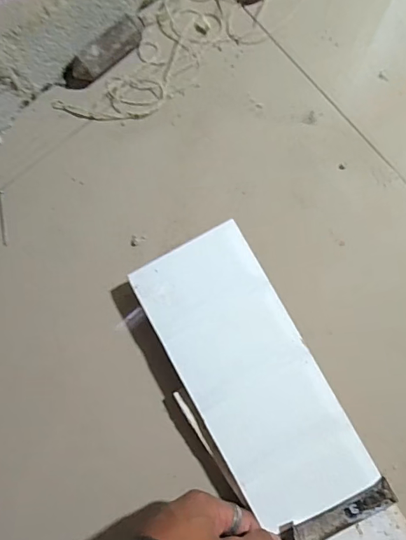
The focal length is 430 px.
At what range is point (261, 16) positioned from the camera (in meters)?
0.404

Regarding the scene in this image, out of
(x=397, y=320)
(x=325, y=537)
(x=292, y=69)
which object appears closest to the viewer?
(x=325, y=537)

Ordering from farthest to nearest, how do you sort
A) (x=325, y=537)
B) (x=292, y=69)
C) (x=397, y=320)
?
1. (x=292, y=69)
2. (x=397, y=320)
3. (x=325, y=537)

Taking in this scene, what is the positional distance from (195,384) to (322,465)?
11.5 cm

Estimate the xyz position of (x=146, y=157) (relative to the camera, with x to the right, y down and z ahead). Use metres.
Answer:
(-0.051, -0.101, 0.392)

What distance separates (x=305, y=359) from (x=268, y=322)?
0.041 m

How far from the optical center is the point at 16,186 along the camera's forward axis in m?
0.393

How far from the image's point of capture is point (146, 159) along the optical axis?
39.1 cm

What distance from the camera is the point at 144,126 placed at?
1.300ft

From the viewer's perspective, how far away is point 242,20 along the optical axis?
40.5cm

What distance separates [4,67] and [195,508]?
1.173 feet

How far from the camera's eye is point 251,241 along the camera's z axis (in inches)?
14.74

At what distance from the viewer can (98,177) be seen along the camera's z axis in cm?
39.1

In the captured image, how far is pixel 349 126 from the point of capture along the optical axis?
384mm

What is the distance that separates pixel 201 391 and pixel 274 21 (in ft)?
1.108

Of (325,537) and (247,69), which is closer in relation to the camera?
(325,537)

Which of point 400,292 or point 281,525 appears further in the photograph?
point 400,292

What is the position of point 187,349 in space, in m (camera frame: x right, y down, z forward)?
(-0.012, 0.063, 0.340)

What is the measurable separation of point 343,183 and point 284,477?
9.77 inches

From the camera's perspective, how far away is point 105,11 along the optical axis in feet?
1.242

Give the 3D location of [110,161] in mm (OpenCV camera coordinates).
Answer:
(-83, -97, 393)

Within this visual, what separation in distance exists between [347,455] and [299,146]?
0.260 metres

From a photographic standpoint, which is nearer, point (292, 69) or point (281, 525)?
point (281, 525)
